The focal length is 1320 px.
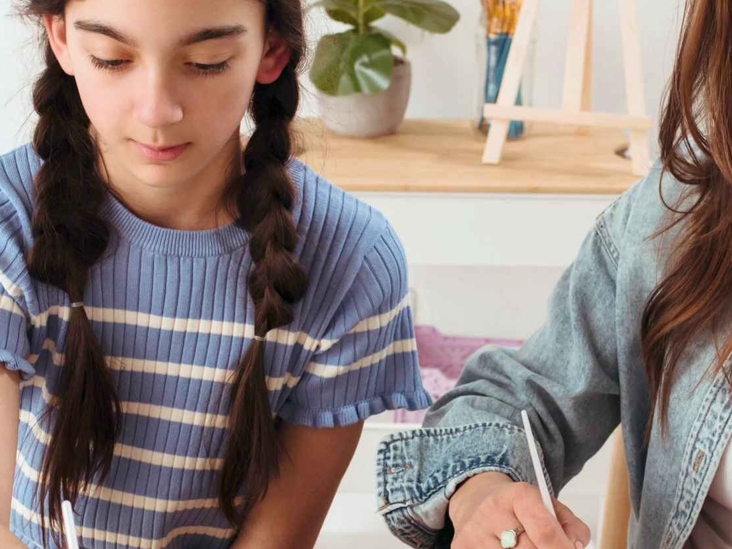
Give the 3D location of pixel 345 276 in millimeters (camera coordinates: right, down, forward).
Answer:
(-19, 3, 1270)

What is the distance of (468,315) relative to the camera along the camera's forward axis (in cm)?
239

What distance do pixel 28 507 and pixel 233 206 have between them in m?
0.39

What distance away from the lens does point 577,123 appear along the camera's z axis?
2.04 m

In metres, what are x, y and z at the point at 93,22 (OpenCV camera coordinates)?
(-0.21, -0.20, 1.07)

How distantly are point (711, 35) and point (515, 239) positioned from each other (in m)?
0.86

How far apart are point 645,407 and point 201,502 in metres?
0.45

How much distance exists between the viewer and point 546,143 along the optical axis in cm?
214

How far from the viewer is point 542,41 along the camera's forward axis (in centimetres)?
223

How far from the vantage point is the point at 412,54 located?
7.40 ft

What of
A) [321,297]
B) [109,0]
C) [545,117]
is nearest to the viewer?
[109,0]

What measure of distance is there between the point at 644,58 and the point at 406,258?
2.60 feet

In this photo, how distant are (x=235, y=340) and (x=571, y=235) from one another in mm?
837

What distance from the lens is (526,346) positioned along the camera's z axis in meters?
1.26

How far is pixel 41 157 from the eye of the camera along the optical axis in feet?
4.07

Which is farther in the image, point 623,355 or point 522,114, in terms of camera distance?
point 522,114

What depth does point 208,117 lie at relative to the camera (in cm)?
110

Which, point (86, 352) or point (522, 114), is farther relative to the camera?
point (522, 114)

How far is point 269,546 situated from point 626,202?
483 millimetres

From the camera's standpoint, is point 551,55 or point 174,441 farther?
point 551,55

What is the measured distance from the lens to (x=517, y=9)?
2086 mm

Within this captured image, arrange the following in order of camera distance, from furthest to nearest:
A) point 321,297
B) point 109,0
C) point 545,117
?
point 545,117 → point 321,297 → point 109,0

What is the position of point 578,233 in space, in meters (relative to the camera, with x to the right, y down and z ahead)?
(0.32, -0.06, 1.96)
